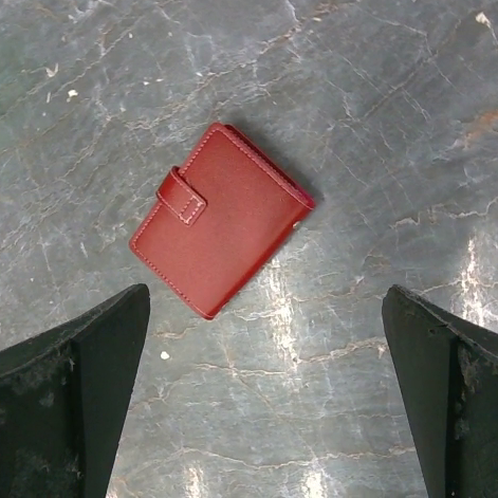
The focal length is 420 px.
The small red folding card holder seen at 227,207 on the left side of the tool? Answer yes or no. yes
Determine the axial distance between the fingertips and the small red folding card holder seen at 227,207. That'd be 95 mm.
